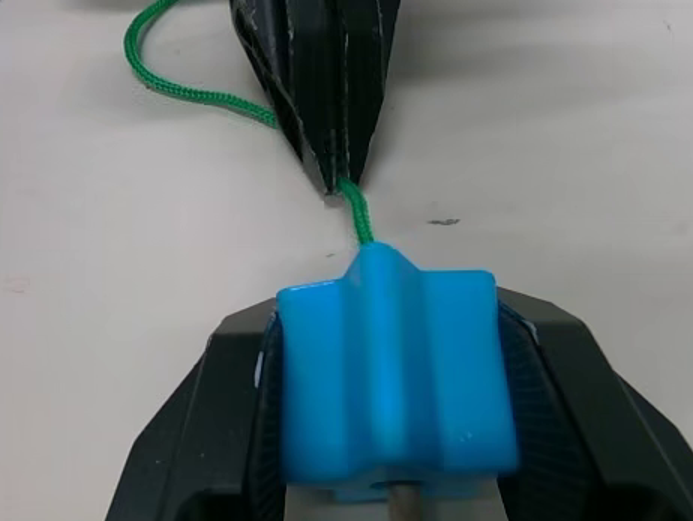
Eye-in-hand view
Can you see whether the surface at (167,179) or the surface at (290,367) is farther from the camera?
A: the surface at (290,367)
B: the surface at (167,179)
B
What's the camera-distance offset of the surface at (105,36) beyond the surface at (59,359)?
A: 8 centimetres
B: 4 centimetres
B
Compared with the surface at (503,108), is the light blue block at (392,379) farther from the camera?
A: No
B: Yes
A
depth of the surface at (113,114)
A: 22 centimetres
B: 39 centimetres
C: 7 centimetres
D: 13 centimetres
D
